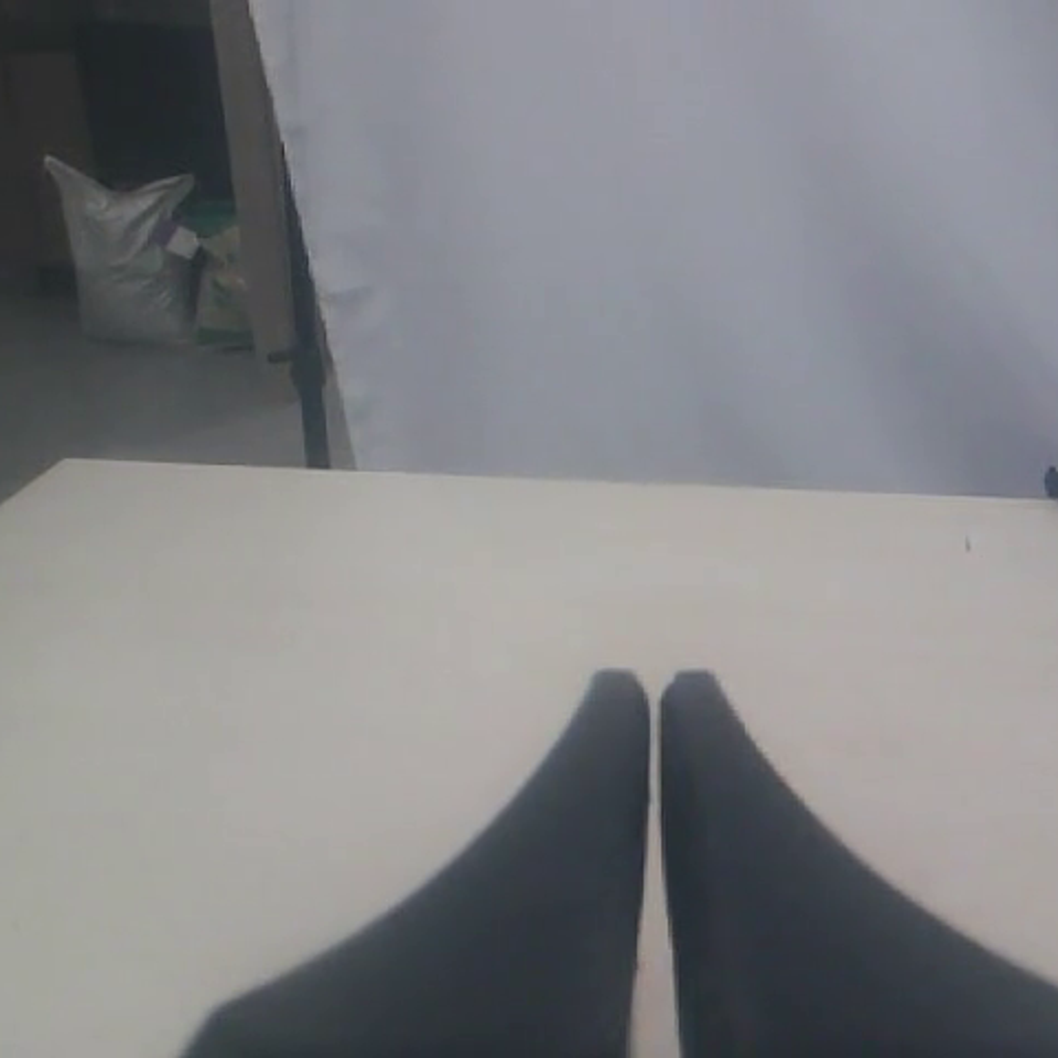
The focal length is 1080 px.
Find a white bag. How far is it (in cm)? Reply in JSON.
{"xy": [135, 285], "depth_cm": 306.7}
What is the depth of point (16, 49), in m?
3.168
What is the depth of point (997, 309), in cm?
94.6
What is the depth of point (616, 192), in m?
0.926
